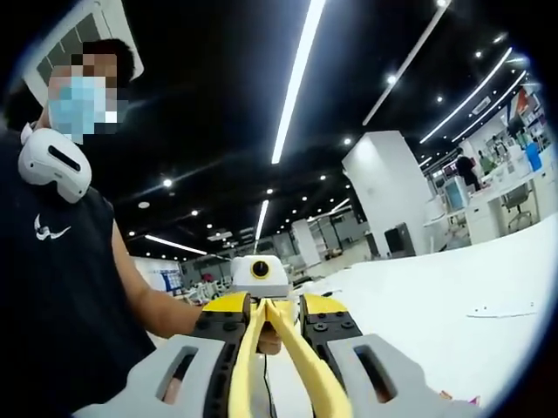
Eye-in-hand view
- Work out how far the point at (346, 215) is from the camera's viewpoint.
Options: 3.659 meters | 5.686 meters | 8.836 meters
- 5.686 meters
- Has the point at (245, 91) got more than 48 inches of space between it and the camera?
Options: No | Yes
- Yes
